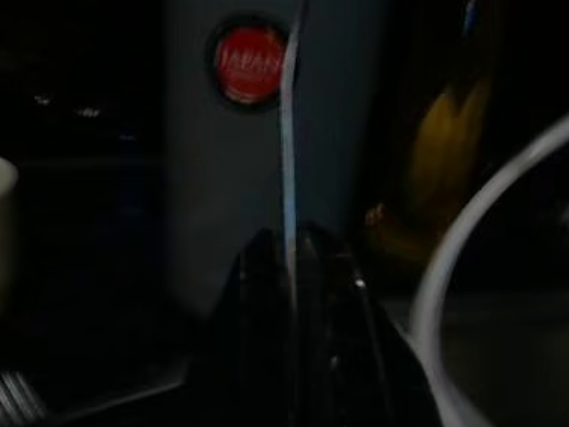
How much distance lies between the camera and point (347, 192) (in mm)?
341

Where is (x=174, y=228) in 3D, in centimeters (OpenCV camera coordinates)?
(-6.2, 0.8, 34.3)

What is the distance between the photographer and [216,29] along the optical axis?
0.272 metres

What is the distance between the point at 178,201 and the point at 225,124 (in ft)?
0.196

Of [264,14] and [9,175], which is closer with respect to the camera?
[264,14]

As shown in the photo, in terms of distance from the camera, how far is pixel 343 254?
9.3 cm

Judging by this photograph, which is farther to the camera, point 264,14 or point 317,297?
point 264,14

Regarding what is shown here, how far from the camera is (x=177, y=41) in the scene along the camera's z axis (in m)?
0.288

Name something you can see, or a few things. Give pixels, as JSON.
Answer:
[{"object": "metal fork", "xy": [287, 88]}]

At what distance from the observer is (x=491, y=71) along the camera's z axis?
1.245 ft

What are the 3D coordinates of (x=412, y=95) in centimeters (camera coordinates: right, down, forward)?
(8.2, -7.6, 39.8)

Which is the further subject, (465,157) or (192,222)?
(465,157)

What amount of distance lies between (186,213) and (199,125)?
0.054m

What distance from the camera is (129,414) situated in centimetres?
29.0

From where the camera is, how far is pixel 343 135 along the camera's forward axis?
1.031 feet

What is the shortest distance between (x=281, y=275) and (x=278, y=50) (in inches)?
7.94

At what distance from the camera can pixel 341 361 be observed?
0.074 meters

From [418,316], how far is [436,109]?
0.446 feet
